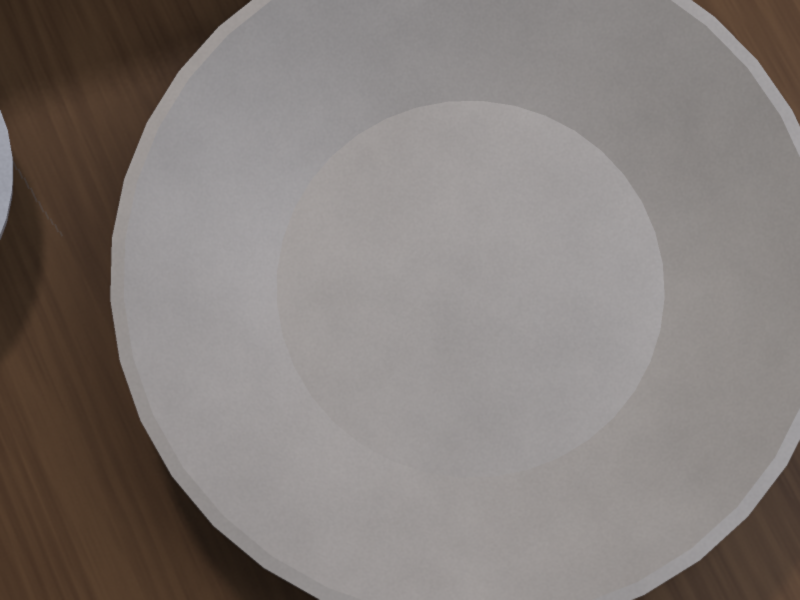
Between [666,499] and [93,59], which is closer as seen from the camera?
[666,499]

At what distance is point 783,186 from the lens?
1.187 feet

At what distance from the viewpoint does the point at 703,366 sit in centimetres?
36.4

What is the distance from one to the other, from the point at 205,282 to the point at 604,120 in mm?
103

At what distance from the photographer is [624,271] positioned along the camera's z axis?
1.231 feet

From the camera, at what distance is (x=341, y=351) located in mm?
371

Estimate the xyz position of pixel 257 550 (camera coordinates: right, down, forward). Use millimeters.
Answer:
(-31, 54, 341)

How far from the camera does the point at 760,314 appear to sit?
0.360m

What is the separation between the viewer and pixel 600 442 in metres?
0.365

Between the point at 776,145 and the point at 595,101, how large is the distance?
4.5cm

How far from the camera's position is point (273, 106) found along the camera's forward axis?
0.376m

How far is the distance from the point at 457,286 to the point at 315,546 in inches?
2.82

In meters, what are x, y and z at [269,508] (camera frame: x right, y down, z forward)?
(-0.029, 0.046, 0.348)

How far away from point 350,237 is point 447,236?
23 millimetres

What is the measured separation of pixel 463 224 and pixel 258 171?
5.0 centimetres

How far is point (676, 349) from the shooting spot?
1.209 feet

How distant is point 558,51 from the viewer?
380mm

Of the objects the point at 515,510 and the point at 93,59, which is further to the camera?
the point at 93,59

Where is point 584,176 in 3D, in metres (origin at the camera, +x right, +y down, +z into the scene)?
(0.044, -0.030, 0.381)

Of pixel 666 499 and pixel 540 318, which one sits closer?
pixel 666 499
